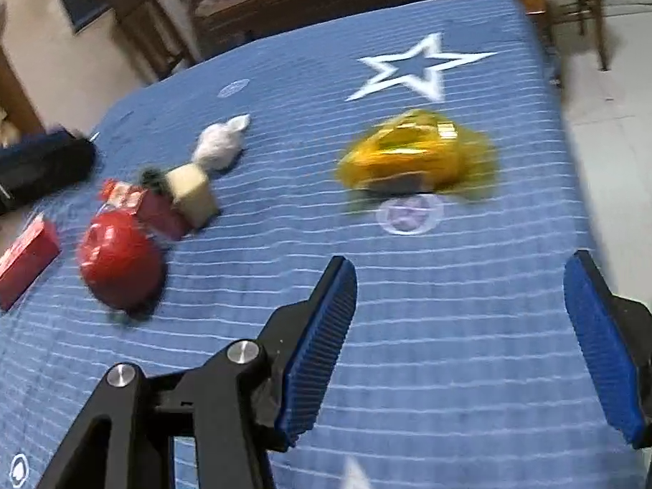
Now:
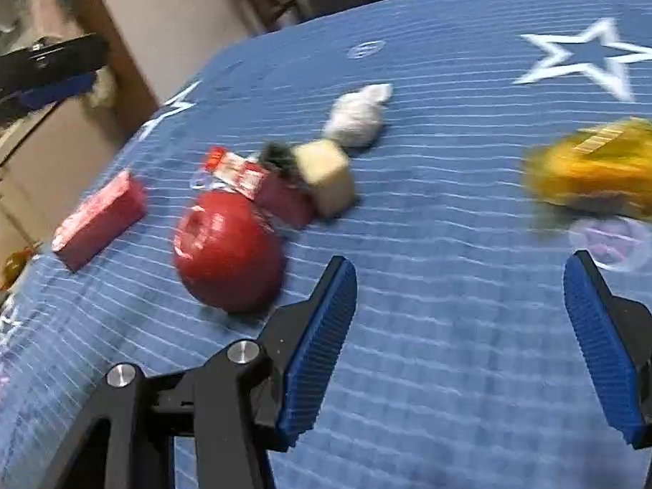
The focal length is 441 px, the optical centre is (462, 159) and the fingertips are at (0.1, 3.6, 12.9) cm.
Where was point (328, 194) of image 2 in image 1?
[195, 207]
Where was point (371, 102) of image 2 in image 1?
[230, 130]
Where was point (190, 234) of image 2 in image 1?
[89, 248]
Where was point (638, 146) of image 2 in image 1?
[421, 132]
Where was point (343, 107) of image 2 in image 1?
[206, 137]
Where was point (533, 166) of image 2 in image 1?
[342, 161]
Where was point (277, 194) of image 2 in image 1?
[156, 212]
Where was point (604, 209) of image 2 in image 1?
[404, 189]
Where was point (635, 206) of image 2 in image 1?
[429, 183]
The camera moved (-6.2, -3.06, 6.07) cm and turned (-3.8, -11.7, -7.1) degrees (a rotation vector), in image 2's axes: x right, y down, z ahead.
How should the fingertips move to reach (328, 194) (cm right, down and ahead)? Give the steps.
Same point in image 1: (195, 207)
Lens distortion: significant, but it mostly cancels in the depth
Without the rotation = (195, 207) rotated by (3.8, 11.7, 7.1) degrees = (305, 150)
Parallax in y = 150 - 194 = -44 px
Pixels from centre = 150 - 159 = -9 px
Depth = (focal length * move down - pixels from centre * move ahead) / parallax = (441 * (-3.06) - (-9) * 6.07) / (-44) = (-1349.46 - (-54.63)) / (-44) = -1294.83 / (-44) = 29.4 cm
Right of the camera: about -9.3 cm
Down from the camera: about 2.4 cm
From the fingertips = (right, down, depth) - fingertips = (-9.3, 2.4, 29.4) - (0.1, 3.6, 12.9) = (-9.4, -1.2, 16.5) cm
Between the fingers? no
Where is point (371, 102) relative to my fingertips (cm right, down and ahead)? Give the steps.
Same point in image 1: (230, 130)
Lens distortion: too large to triangulate
Depth by eye: about 36.3 cm
Right of the camera: about -7.6 cm
Down from the camera: about -4.9 cm
From the fingertips = (right, down, depth) - fingertips = (-7.6, -4.9, 36.3) - (0.1, 3.6, 12.9) = (-7.7, -8.5, 23.4) cm
Between the fingers? no
